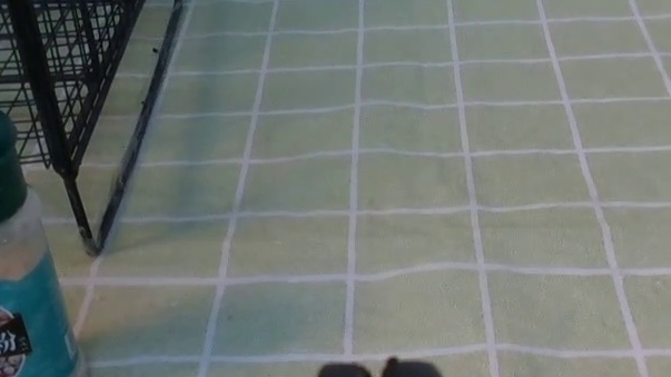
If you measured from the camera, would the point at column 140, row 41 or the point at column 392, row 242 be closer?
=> The point at column 392, row 242
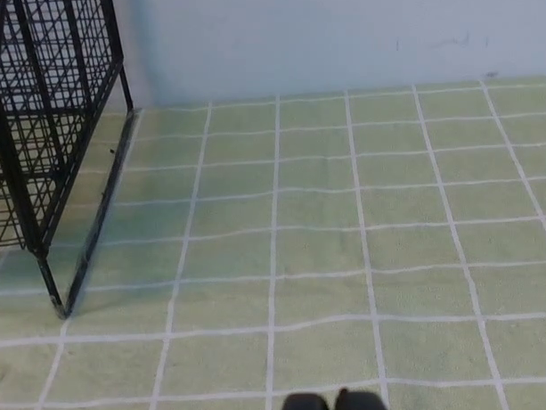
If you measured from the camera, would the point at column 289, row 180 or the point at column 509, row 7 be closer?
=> The point at column 289, row 180
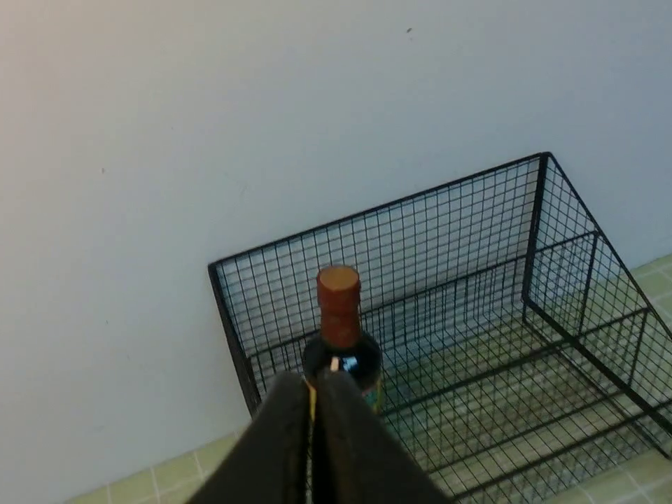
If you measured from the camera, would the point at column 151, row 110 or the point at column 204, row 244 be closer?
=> The point at column 151, row 110
